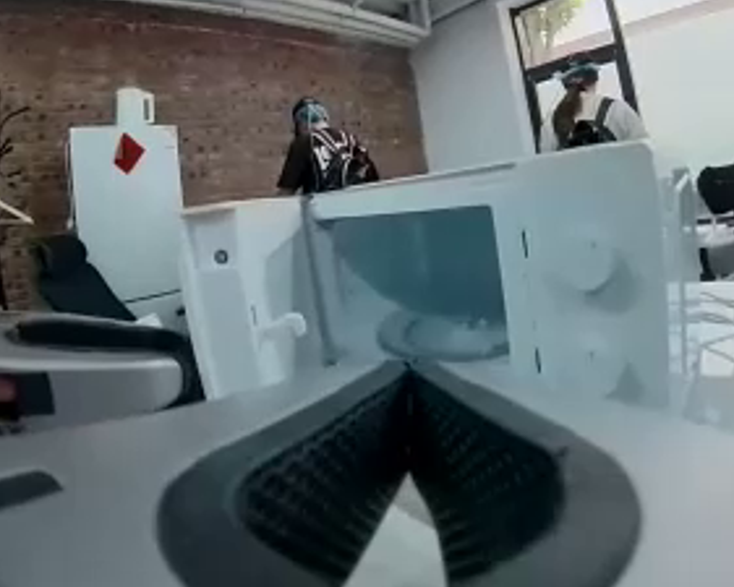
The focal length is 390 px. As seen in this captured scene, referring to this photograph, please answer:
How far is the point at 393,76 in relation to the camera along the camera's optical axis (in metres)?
3.27

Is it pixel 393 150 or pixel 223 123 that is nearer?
pixel 223 123

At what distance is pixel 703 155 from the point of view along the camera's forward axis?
2.11 meters

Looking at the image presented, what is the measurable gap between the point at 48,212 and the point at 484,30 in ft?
11.43

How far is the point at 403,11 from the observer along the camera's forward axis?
3.07 meters

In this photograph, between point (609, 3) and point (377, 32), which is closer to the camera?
point (609, 3)

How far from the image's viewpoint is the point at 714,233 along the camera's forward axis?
1960 mm

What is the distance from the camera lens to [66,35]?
69.22 inches

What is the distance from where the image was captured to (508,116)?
288.2 cm

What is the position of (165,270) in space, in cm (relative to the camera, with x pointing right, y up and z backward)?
(-97.4, 7.6, -186.4)

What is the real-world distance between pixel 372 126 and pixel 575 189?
326.0 centimetres

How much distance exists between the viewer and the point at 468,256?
352mm

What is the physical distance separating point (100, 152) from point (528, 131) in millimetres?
2978

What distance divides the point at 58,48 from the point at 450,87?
3.07 metres

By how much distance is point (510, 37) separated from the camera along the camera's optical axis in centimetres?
269.5

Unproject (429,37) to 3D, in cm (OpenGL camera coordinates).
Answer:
(56.8, 239.3, -315.0)

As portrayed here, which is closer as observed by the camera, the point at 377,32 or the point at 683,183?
the point at 683,183

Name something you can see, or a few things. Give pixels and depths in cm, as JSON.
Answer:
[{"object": "microwave", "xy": [487, 264], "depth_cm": 34.1}]
